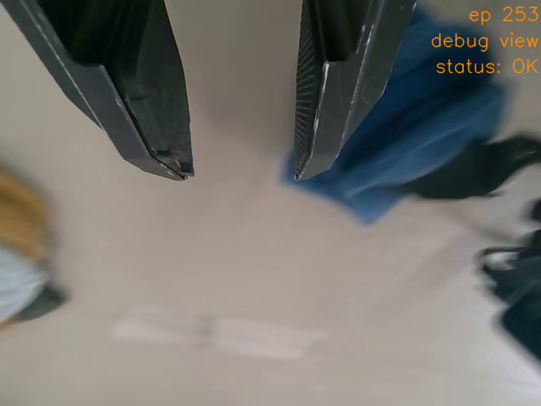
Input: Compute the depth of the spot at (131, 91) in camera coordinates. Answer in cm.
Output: 6.2 cm.
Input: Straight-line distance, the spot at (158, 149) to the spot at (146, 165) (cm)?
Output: 0.6 cm.
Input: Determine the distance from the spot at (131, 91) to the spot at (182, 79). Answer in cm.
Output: 2.9 cm.
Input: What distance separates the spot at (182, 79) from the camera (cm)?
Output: 8.8 cm.
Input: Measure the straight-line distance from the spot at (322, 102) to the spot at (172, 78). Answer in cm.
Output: 3.8 cm.
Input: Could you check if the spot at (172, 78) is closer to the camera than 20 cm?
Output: Yes.
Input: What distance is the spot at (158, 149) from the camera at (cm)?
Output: 7.5 cm.
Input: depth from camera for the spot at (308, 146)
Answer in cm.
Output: 7.7 cm.
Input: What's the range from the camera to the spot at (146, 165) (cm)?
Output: 7.9 cm.
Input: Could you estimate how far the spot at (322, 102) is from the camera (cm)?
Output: 6.4 cm.
